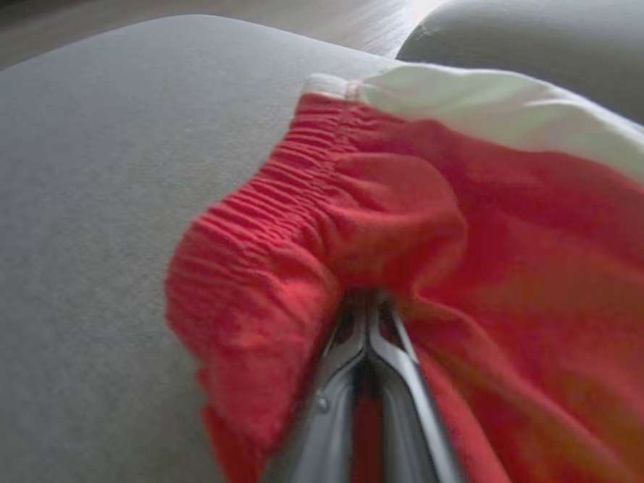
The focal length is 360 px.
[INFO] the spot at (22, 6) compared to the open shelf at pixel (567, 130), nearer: not visible
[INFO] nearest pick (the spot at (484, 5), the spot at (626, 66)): the spot at (626, 66)
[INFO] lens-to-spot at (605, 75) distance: 32 cm
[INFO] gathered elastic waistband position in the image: (302, 165)
